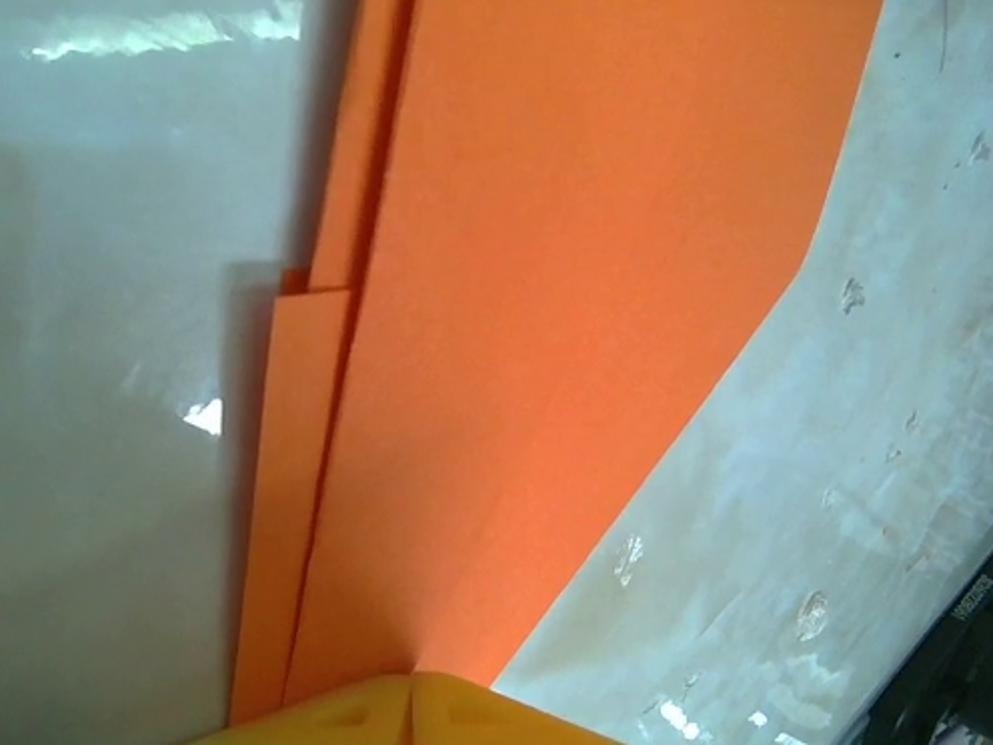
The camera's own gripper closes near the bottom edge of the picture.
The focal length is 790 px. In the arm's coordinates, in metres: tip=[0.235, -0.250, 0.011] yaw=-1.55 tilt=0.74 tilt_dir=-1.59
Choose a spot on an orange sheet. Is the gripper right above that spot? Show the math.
Orange sheet: pixel (621, 111)
Spot straight below the gripper: (401, 708)
Error right in the picture ~ 0.028 m
Error up in the picture ~ 0.065 m
Picture right, in the arm's axes = (cos(yaw), sin(yaw)) = (cos(-1.55), sin(-1.55)) = (0.021, -1.000)
Picture up, in the arm's axes = (-sin(yaw), cos(yaw)) = (1.000, 0.021)
Move = error right * picture right + error up * picture up = 0.028 * (0.021, -1.000) + 0.065 * (1.000, 0.021) = (0.066, -0.027) m
Target = tip + move = (0.235, -0.250) + (0.066, -0.027) = (0.301, -0.277) m
Distance to move = sqrt(0.066**2 + (-0.027)**2) = 0.071 m
Lined up (within 0.02 m)? 0.071 >= 0.02, so no
